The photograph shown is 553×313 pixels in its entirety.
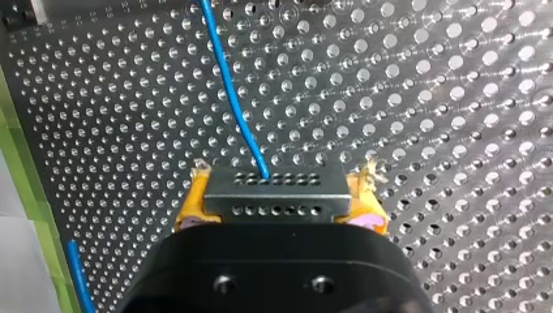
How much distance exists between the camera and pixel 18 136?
0.460 m

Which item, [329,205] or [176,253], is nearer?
[176,253]

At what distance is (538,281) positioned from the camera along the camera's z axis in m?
0.277

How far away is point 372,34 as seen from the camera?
0.272 meters

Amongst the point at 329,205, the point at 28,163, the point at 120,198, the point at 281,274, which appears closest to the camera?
the point at 281,274

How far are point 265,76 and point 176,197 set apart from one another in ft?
0.524

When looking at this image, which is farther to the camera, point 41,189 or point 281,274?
point 41,189

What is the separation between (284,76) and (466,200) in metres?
0.162

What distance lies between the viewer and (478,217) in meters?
0.282

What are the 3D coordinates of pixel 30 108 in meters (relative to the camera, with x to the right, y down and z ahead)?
(-0.273, -0.058, 0.437)

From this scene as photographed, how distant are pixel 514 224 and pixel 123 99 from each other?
34.8 centimetres

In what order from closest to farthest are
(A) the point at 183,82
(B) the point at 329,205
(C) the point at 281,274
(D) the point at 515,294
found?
(C) the point at 281,274 < (B) the point at 329,205 < (D) the point at 515,294 < (A) the point at 183,82

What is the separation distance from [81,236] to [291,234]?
0.460m

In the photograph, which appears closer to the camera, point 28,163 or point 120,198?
point 120,198

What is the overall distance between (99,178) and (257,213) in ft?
1.191

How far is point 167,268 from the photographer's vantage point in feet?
0.258

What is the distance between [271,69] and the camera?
1.016ft

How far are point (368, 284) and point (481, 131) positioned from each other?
229mm

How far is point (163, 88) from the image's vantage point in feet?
1.169

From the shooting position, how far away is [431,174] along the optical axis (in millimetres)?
285

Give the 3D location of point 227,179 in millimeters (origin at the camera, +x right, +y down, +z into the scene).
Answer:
(-15, 6, 124)

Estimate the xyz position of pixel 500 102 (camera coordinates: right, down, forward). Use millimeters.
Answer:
(145, -38, 253)

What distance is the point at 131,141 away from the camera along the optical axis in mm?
393
